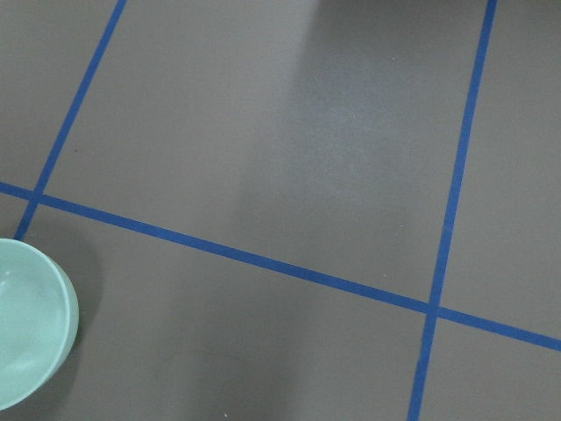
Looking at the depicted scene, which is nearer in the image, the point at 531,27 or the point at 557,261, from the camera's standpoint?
the point at 557,261

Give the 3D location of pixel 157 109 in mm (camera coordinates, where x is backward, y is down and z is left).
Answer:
(-429, -106, 131)

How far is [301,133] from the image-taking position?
1.386 ft

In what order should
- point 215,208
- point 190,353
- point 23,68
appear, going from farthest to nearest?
1. point 23,68
2. point 215,208
3. point 190,353

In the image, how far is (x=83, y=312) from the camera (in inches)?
15.06

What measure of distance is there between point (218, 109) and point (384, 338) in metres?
0.283

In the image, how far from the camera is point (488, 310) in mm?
382

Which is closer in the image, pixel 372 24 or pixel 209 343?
pixel 209 343

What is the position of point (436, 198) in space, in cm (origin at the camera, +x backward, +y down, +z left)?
(-40.7, -1.0, -15.6)

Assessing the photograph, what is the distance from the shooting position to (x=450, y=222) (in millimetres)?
401

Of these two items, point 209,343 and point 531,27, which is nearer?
point 209,343

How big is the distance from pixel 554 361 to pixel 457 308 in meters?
0.099

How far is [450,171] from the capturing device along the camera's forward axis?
413 millimetres

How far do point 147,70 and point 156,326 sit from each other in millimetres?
269

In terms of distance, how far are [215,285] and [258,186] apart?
0.107 meters

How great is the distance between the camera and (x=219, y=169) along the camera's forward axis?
414mm

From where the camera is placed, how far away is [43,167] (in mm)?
415

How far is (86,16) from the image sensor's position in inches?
17.90

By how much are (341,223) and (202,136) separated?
0.170 metres

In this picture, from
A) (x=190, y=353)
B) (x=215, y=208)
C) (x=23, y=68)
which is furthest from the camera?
(x=23, y=68)

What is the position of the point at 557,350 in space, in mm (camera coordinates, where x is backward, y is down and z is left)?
(-374, 131, -257)

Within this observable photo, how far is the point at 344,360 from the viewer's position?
373 mm

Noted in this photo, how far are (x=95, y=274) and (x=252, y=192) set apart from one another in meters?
0.171
